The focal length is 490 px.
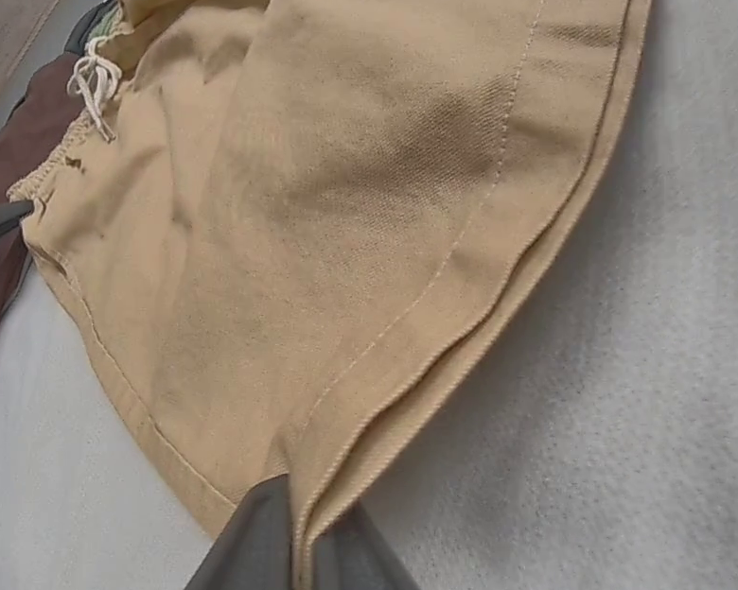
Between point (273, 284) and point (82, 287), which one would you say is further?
point (82, 287)

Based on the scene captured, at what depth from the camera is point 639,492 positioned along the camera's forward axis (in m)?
0.073

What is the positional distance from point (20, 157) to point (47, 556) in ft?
1.398

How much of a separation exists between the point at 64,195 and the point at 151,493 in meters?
0.256

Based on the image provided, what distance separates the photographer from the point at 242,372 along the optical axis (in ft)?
0.432

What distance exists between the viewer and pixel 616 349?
0.083 m

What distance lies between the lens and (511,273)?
8.9cm

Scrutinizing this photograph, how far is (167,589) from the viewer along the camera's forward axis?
13.4 cm

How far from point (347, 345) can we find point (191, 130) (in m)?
0.158

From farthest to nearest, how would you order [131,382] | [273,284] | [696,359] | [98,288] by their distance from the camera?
[98,288] > [131,382] > [273,284] > [696,359]

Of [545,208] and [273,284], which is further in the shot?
[273,284]

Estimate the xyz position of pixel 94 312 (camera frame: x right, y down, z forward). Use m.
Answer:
(-0.138, 0.012, 0.225)

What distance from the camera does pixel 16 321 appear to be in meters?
0.366

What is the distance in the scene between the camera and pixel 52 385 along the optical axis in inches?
9.93

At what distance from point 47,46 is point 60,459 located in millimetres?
995

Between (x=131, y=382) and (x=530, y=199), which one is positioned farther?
(x=131, y=382)

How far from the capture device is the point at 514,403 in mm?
93

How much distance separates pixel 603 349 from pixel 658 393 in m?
0.012

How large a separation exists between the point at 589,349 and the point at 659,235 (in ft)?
0.078

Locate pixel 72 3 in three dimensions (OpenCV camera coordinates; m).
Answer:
(-0.640, -0.631, 0.831)

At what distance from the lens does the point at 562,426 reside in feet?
0.280

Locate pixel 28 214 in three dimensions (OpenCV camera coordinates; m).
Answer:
(-0.280, -0.061, 0.343)

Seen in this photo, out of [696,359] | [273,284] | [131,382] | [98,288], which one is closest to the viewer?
[696,359]
